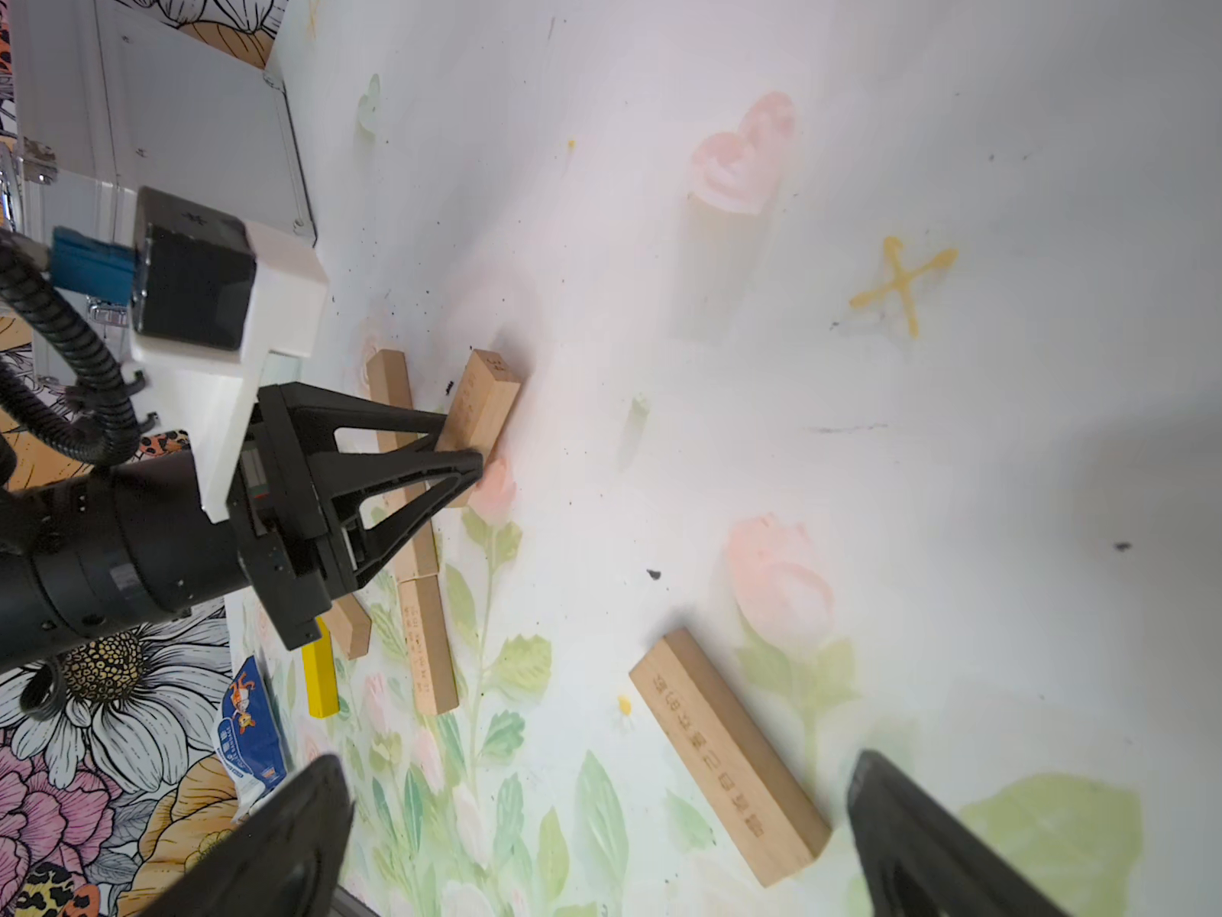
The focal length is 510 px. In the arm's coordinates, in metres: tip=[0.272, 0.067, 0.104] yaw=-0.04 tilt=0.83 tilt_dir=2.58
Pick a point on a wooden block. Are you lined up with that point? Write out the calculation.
Wooden block: pixel (770, 816)
Going straight down, the gripper lands at: (808, 629)
Gap right in the image ≈ -0.004 m
Gap up in the image ≈ -0.053 m
Image right, in the arm's axes = (cos(yaw), sin(yaw)) = (cos(-0.04), sin(-0.04)) = (0.999, -0.040)
Image up, in the arm's axes = (-sin(yaw), cos(yaw)) = (0.040, 0.999)
Move = gap right × image right + gap up × image up = -0.004 × (0.999, -0.040) + (-0.053) × (0.040, 0.999) = (-0.006, -0.053) m
New position = tip + move = (0.272, 0.067) + (-0.006, -0.053) = (0.266, 0.014) m
Length of the move = √((-0.006)² + (-0.053)²) = 0.053 m
Lined up (within 0.02 m)? 0.053 ≥ 0.02, so no
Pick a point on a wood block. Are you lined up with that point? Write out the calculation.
Wood block: pixel (347, 622)
Going straight down, the gripper lands at: (808, 629)
Gap right in the image ≈ -0.330 m
Gap up in the image ≈ -0.073 m
Image right, in the arm's axes = (cos(yaw), sin(yaw)) = (cos(-0.04), sin(-0.04)) = (0.999, -0.040)
Image up, in the arm's axes = (-sin(yaw), cos(yaw)) = (0.040, 0.999)
Move = gap right × image right + gap up × image up = -0.330 × (0.999, -0.040) + (-0.073) × (0.040, 0.999) = (-0.333, -0.060) m
New position = tip + move = (0.272, 0.067) + (-0.333, -0.060) = (-0.061, 0.007) m
Length of the move = √((-0.333)² + (-0.060)²) = 0.338 m
Lined up (within 0.02 m)? 0.338 ≥ 0.02, so no
